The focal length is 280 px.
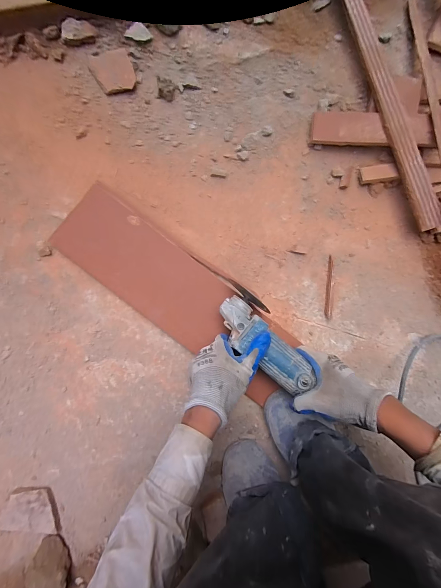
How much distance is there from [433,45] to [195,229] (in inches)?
22.12

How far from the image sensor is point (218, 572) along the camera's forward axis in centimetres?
22.8

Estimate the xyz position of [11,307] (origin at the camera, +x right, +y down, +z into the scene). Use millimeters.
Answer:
(-386, 24, 510)

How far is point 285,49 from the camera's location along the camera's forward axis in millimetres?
508

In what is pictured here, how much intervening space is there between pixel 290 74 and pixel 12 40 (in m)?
0.523

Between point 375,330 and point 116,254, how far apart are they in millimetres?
502

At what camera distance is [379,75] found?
47.4 centimetres

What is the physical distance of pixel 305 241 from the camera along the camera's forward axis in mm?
517

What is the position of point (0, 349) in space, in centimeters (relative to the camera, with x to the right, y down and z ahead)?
(-40.1, 10.2, 50.3)

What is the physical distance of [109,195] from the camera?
50.5 cm

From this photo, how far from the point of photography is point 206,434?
0.344 m

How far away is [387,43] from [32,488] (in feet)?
3.446

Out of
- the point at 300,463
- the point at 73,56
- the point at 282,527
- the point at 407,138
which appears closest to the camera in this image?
the point at 282,527

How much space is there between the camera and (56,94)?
525 mm

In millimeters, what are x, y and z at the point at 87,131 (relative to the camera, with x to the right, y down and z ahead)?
(-248, -303, 513)

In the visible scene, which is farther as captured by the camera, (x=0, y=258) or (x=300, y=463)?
(x=0, y=258)

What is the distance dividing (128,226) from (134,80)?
0.275 m

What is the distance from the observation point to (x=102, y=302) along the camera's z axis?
512mm

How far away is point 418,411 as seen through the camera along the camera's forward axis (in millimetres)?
510

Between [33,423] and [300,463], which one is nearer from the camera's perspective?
[300,463]

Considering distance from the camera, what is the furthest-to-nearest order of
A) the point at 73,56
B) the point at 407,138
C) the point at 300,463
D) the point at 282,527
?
the point at 73,56 → the point at 407,138 → the point at 300,463 → the point at 282,527

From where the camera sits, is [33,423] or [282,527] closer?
[282,527]

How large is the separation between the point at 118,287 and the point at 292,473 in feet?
1.368
